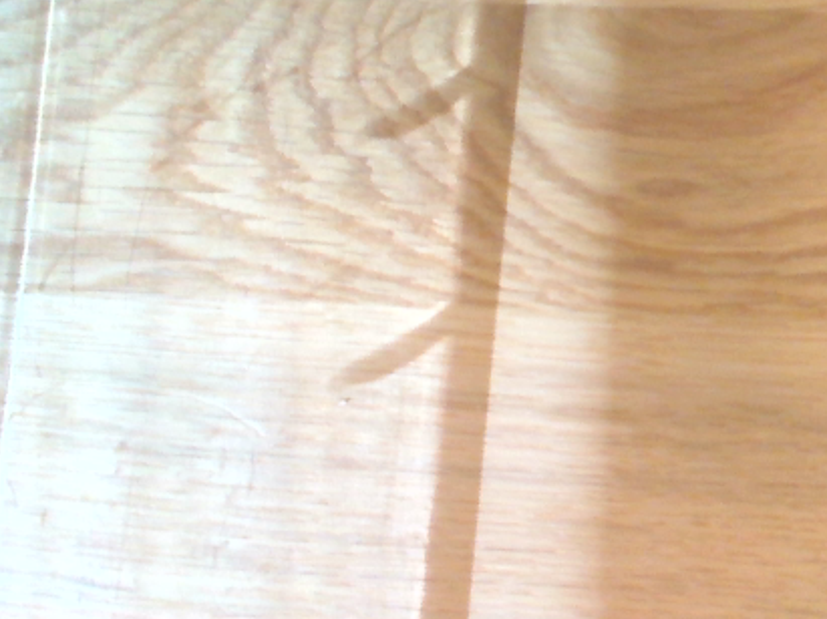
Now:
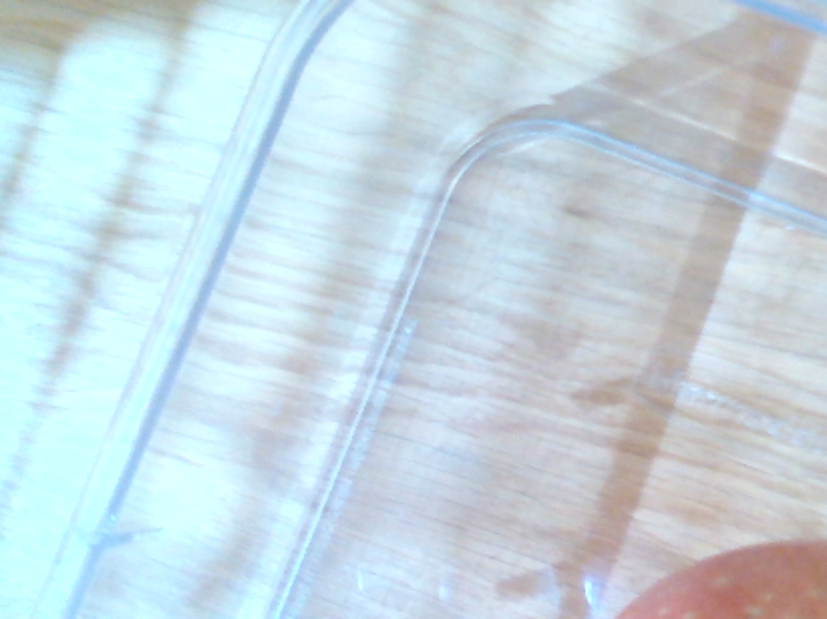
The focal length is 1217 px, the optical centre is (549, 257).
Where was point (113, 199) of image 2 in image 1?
out of view
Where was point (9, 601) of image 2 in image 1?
out of view
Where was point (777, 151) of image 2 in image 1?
out of view
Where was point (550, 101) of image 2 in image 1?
out of view
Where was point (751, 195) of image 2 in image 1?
out of view
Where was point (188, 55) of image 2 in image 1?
out of view
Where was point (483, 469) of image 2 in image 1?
out of view
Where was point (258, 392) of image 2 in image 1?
out of view
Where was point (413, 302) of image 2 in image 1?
out of view
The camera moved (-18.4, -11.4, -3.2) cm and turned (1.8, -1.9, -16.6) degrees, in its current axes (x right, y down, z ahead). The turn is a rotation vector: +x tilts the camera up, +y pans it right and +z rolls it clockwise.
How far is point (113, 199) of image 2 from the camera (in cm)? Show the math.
Match in image 1: out of view, so can't triangulate
Estimated depth ~ 25.1 cm
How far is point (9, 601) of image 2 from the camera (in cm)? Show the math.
Match in image 1: out of view, so can't triangulate
Estimated depth ~ 24.6 cm
